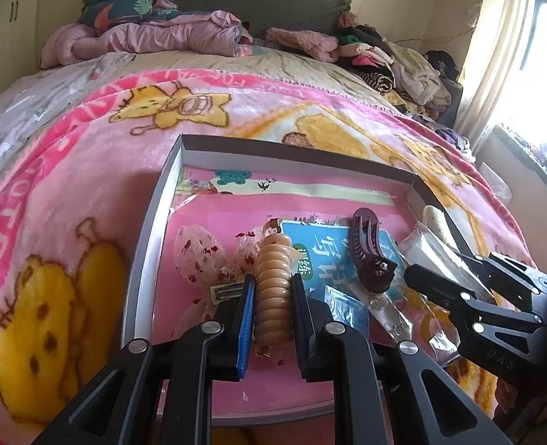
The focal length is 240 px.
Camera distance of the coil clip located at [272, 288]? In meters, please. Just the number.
0.109
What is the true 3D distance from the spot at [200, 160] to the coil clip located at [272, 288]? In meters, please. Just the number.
0.173
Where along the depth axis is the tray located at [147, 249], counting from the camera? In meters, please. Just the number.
0.133
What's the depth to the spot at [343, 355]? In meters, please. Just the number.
0.064
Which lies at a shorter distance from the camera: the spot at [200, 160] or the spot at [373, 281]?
spot at [373, 281]
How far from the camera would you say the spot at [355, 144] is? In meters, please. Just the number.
0.387
